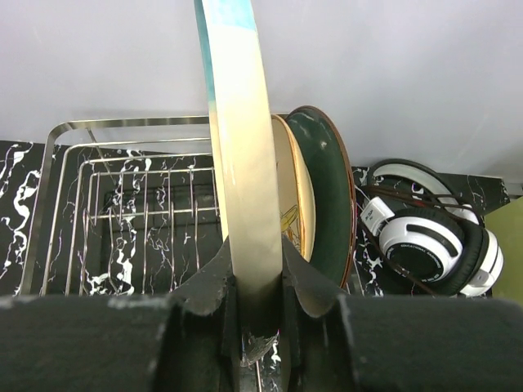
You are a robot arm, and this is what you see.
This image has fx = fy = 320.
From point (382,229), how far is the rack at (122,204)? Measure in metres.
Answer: 0.348 metres
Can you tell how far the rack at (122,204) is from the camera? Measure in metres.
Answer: 0.434 metres
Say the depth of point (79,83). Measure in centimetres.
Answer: 35.3 centimetres
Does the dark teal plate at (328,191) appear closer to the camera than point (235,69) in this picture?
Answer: no
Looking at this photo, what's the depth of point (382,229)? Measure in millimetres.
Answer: 415 millimetres
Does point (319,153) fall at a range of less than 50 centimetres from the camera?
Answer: yes
